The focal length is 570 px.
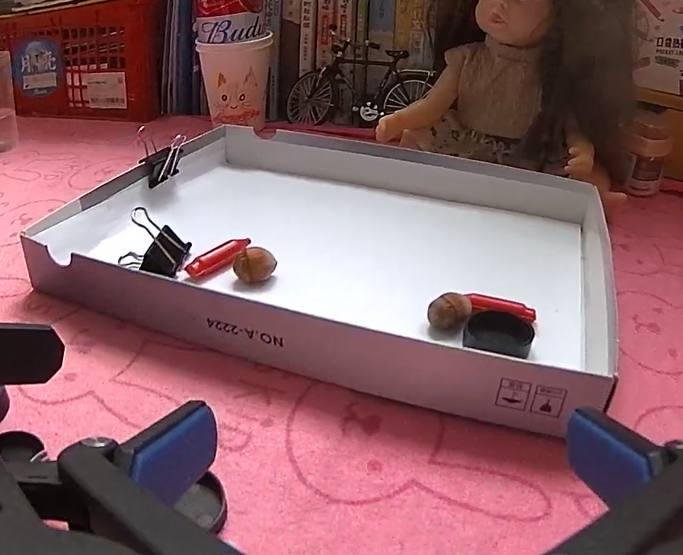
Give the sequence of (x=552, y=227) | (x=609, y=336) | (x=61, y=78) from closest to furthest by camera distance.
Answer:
(x=609, y=336) → (x=552, y=227) → (x=61, y=78)

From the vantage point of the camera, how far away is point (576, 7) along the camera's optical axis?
37.3 centimetres

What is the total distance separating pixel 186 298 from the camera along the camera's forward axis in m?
0.246

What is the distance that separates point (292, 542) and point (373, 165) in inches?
12.29

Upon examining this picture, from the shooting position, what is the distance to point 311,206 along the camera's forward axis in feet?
1.311

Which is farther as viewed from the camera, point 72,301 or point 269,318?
point 72,301

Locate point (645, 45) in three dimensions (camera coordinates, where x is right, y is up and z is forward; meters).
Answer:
(0.285, 0.223, 0.453)

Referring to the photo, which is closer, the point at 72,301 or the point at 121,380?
the point at 121,380

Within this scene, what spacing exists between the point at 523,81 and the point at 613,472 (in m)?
0.399

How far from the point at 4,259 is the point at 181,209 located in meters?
0.131

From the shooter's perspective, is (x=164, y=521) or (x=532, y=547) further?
(x=532, y=547)

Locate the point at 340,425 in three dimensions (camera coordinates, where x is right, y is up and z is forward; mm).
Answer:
(-1, -59, 222)

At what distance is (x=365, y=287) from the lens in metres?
0.309

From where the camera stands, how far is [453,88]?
0.474 meters

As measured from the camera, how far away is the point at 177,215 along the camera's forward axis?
14.89 inches

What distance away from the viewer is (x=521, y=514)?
7.26 inches

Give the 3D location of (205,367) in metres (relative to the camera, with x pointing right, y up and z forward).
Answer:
(-0.061, -0.040, 0.248)

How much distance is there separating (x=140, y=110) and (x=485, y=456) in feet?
1.828

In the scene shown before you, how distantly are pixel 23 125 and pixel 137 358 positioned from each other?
1.737 ft

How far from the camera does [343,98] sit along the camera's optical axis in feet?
1.878

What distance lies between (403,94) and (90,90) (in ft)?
1.238

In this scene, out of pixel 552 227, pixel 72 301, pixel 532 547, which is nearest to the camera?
pixel 532 547

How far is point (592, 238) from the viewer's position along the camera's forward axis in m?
0.333
